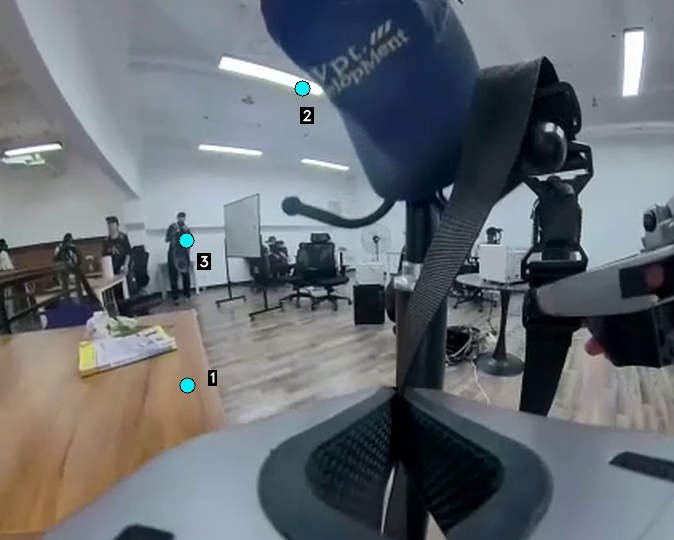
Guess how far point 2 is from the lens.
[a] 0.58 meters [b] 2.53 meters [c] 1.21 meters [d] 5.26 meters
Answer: b
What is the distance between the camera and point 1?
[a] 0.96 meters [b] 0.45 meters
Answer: b
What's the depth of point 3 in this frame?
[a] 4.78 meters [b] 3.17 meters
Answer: a
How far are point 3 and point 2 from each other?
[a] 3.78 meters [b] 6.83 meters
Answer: a
